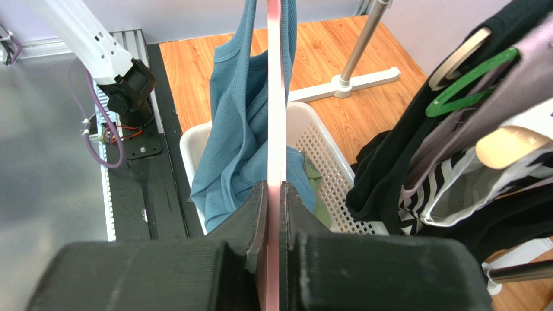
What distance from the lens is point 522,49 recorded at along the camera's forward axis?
0.210m

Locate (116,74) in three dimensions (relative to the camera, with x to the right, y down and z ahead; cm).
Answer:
(-25.9, -13.2, 46.0)

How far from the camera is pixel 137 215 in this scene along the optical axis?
50.8 cm

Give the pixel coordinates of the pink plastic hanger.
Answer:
[275, 97]

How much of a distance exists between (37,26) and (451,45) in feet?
3.383

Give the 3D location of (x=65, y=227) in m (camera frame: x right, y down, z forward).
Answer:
(-0.365, 0.129, 0.485)

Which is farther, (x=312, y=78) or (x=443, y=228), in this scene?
(x=312, y=78)

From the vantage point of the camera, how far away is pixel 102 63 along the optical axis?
0.440 m

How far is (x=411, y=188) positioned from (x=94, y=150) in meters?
0.584

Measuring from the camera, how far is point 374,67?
2.633 ft

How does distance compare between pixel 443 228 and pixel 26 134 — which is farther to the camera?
pixel 26 134

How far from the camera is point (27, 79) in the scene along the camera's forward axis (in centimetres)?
63.4

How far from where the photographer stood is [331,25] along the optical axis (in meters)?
0.880

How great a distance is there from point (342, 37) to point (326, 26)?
0.219ft

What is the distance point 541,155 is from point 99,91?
2.486ft

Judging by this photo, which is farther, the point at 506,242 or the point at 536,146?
the point at 506,242

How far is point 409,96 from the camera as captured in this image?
0.758 meters

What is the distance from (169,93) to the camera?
0.667 meters
